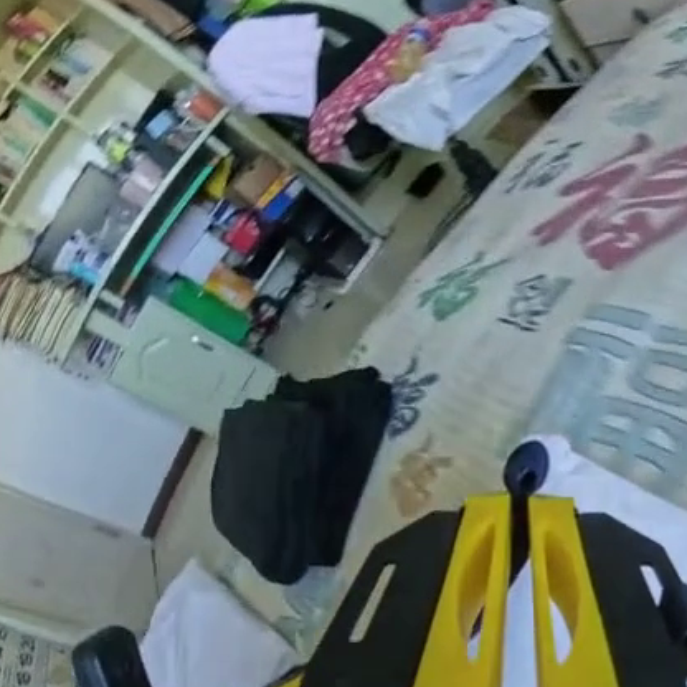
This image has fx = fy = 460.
Depth estimate for point (141, 415), please. Tell me briefly. Answer: 2.44 metres or so.
Find the distance between point (260, 481) and the camera. Answer in a sentence. Answer: That's 0.46 metres.
Check which of point (179, 154) and point (405, 303) is farther from the camera. Answer in a sentence. Answer: Point (179, 154), it's more distant.
Compare point (210, 306) with point (501, 255): which one is closer to the camera? Answer in a sentence. Answer: It looks like point (501, 255) is nearer.
Looking at this photo, what's the depth of point (144, 321)? Answer in a sentence. Answer: It's 1.88 metres away.
